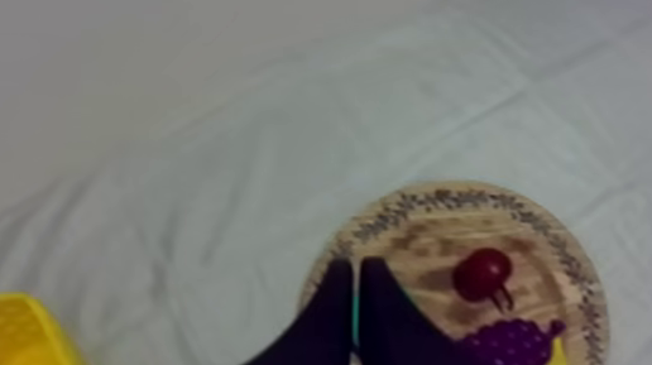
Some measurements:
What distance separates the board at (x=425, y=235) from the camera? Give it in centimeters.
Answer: roughly 51.2 cm
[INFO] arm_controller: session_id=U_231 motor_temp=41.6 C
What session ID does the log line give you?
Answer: The session ID is U_231.
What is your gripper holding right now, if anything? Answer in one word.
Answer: Nothing
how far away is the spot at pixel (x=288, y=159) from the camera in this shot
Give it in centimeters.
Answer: roughly 56.6 cm
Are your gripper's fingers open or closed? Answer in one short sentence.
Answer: My gripper's fingers are nearly closed, with only a narrow gap between them.
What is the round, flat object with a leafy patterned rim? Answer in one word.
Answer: Plate
